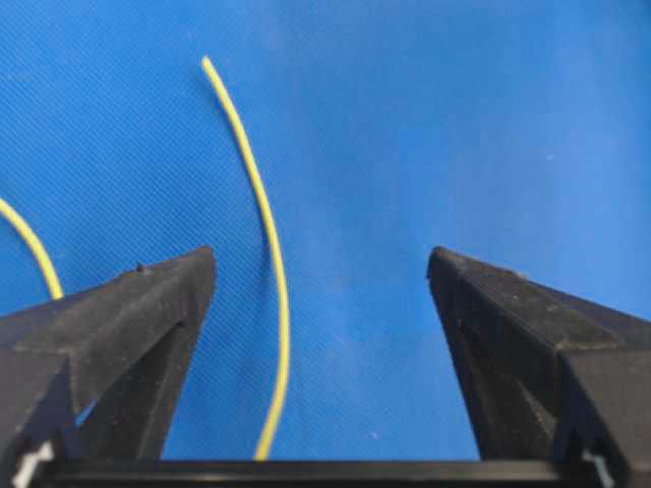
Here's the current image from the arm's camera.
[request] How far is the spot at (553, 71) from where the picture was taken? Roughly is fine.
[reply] 25 cm
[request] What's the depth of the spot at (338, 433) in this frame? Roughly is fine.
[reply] 21 cm
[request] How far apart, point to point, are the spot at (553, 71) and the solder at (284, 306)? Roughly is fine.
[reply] 14 cm
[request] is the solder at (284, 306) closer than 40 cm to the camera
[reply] Yes
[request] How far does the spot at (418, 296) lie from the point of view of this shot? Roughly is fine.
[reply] 22 cm
